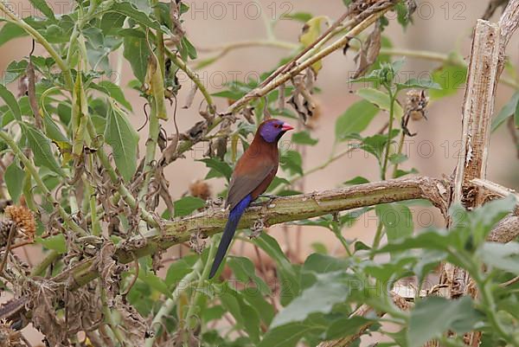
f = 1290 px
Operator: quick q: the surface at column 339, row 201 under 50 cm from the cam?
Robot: No.
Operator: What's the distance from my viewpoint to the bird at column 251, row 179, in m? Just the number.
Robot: 1.143
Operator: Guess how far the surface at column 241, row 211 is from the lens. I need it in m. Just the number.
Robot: 1.085
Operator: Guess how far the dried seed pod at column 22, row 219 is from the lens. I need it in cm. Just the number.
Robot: 108.6
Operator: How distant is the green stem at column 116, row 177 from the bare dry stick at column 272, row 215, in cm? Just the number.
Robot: 12.9
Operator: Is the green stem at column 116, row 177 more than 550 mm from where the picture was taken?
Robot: Yes.
